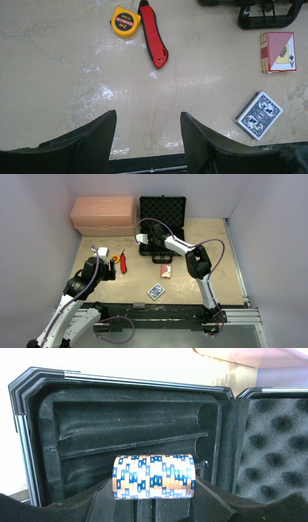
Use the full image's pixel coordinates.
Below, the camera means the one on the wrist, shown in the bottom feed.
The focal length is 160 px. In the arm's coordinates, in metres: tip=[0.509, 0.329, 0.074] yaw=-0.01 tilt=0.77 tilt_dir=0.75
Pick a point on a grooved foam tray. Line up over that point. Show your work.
Grooved foam tray: pixel (127, 427)
Spot straight below the gripper: (154, 475)
Offset right in the image ≈ -0.005 m
Offset up in the image ≈ 0.040 m
Image right, in the arm's axes = (cos(yaw), sin(yaw)) = (cos(-0.01), sin(-0.01)) = (1.000, -0.010)
Image up, in the arm's axes = (-sin(yaw), cos(yaw)) = (0.010, 1.000)
Move = offset right * image right + offset up * image up = -0.005 * (1.000, -0.010) + 0.040 * (0.010, 1.000) = (-0.005, 0.040) m
Goal = tip + move = (0.509, 0.329) + (-0.005, 0.040) = (0.504, 0.369) m
Distance to move = sqrt((-0.005)^2 + 0.040^2) = 0.040 m
Already lined up (within 0.02 m)? 0.040 >= 0.02, so no
